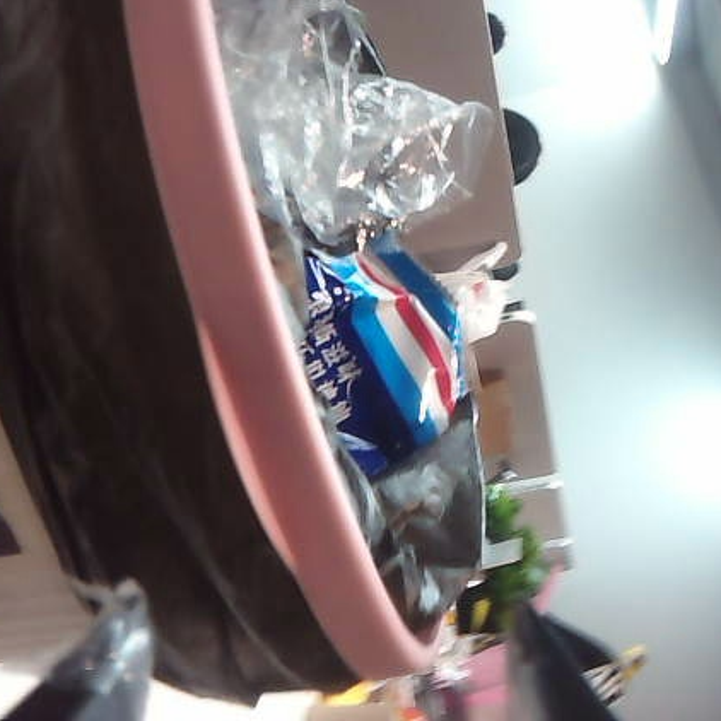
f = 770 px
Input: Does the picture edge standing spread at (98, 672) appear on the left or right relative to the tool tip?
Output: left
